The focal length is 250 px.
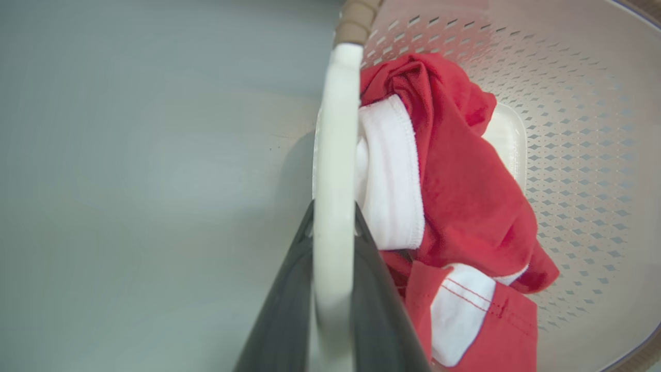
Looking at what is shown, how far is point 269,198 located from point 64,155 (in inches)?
5.68

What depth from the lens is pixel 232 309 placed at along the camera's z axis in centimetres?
20.3

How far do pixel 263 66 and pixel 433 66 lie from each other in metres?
0.13

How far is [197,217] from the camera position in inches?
7.58

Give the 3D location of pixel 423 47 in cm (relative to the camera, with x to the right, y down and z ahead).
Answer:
(5.8, -9.4, 15.4)

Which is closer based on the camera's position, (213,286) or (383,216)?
(383,216)

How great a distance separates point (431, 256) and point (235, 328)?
16.6 cm

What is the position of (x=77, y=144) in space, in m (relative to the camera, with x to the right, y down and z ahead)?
(-0.176, -0.037, 0.167)

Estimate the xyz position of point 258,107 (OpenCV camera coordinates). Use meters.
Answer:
(-0.057, -0.073, 0.201)

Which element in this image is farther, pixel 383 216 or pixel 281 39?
pixel 281 39

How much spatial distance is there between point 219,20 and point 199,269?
19.2 centimetres

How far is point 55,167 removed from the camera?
6.47 inches

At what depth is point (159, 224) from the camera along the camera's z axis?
0.18 meters

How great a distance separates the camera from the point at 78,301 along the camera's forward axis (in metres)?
0.17

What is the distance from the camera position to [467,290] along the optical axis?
0.13m

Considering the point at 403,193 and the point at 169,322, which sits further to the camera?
the point at 169,322

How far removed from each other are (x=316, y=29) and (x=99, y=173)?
0.20m

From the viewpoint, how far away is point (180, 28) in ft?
0.59

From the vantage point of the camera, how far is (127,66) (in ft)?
0.56

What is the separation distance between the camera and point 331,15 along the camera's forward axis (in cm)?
21.0

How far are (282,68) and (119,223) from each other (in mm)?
170
